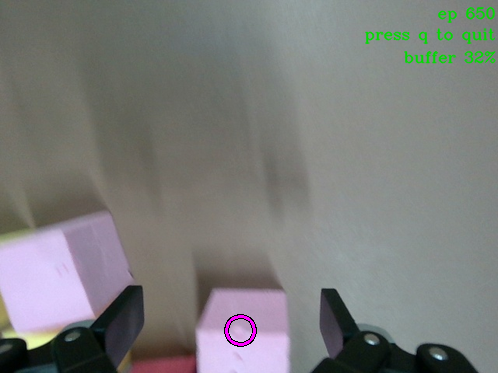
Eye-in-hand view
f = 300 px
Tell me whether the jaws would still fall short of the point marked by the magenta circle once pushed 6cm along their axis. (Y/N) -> N.
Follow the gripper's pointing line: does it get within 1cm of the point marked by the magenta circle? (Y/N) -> N.
